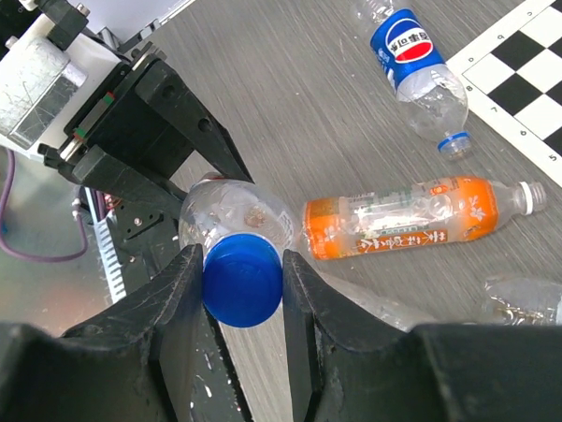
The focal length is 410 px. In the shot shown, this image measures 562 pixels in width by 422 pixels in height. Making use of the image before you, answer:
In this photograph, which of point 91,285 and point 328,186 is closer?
point 328,186

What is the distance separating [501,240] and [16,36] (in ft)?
1.408

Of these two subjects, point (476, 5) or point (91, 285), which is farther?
point (91, 285)

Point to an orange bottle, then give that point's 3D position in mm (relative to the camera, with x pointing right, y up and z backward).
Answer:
[403,217], at (113, -6, -385)

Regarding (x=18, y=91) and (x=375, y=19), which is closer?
(x=18, y=91)

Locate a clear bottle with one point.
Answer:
(230,208)

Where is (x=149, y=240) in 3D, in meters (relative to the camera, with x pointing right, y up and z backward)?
(-0.183, -0.040, -0.548)

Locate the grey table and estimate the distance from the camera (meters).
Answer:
[300,69], 0.542 meters

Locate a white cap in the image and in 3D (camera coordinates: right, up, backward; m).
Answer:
(525, 198), at (0.216, 0.011, -0.372)

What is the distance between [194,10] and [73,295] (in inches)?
19.01

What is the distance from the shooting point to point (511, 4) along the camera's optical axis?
0.469 m

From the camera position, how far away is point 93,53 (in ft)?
0.626

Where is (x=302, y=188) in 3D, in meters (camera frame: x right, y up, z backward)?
(0.025, 0.027, -0.495)

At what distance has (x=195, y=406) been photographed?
464mm

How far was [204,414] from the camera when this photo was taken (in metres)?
0.458

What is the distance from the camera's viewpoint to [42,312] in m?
0.580

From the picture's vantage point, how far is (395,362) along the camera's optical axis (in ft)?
0.143

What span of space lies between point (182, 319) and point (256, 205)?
0.312ft

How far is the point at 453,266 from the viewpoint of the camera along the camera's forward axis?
16.39 inches

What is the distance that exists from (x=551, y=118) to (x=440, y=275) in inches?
7.55

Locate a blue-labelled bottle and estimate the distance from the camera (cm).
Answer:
(412,55), 42.8 cm

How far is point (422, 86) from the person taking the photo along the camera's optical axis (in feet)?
1.379
